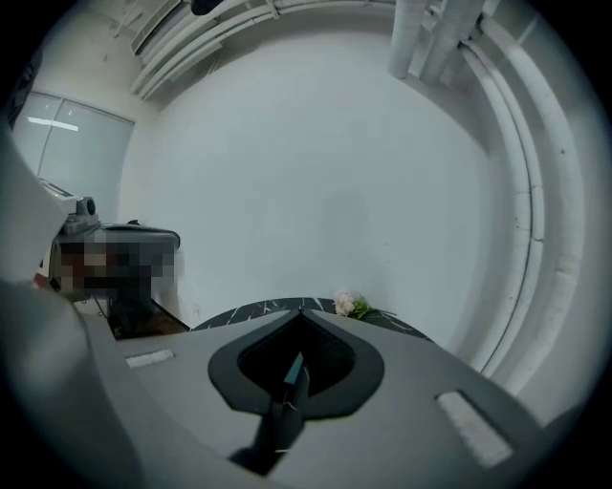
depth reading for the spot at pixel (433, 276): 516 millimetres.
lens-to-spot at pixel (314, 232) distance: 633 millimetres.
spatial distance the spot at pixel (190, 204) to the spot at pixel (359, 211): 1036 millimetres.
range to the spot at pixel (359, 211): 580 millimetres.
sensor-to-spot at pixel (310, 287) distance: 659 millimetres.
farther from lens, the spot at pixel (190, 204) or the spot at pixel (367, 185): The spot at pixel (190, 204).
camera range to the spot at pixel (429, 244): 513 millimetres.
